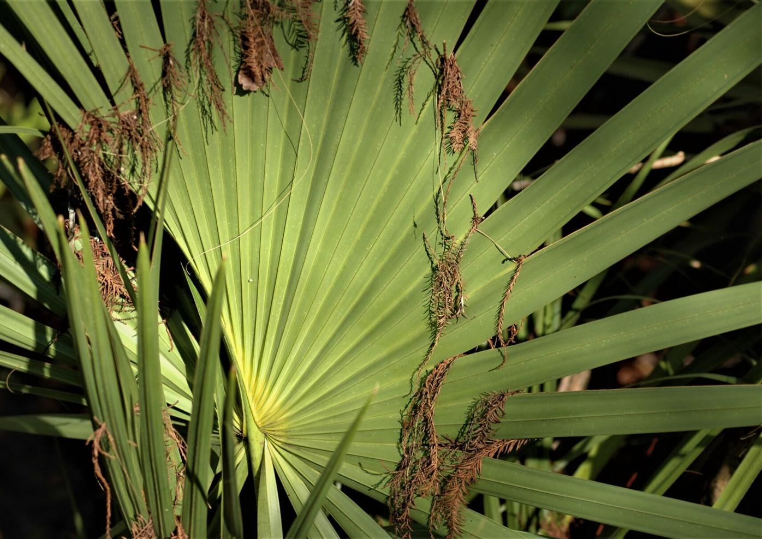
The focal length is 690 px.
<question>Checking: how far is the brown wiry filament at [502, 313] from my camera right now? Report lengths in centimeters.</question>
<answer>54.8 centimetres</answer>
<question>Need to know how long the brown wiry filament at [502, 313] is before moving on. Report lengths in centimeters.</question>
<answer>9.0 centimetres</answer>
